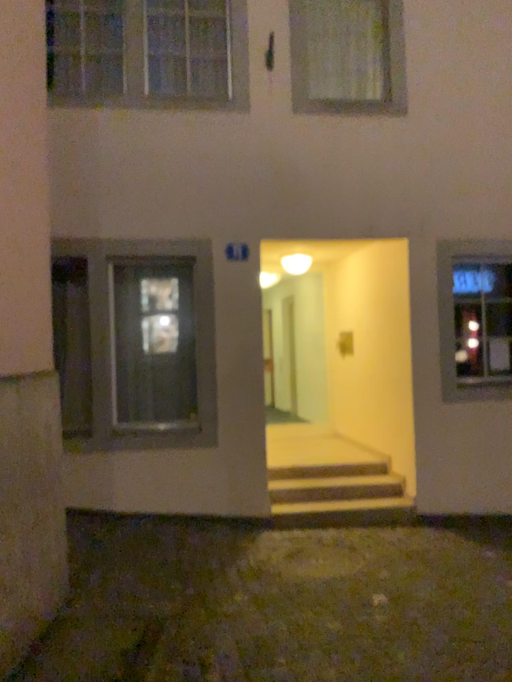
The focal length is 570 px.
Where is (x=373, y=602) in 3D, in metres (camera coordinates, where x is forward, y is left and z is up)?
(3.54, -0.73, -1.66)

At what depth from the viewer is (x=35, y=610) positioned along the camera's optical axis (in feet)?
10.0

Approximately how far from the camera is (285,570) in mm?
4078

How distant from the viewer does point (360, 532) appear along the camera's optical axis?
4973mm

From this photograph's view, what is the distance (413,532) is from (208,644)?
2.55 m

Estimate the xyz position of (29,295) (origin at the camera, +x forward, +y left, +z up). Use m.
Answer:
(3.14, 1.23, 0.21)

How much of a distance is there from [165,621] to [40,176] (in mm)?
2629

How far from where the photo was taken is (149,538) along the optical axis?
15.3ft

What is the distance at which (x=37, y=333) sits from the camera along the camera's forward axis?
3.15 m

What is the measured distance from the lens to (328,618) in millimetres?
3318

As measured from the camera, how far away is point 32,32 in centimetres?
330

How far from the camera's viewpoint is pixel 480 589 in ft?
12.5

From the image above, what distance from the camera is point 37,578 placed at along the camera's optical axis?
3.10m

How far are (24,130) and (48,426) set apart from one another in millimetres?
1652

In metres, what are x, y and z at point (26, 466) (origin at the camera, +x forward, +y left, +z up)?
(2.98, 1.19, -0.69)
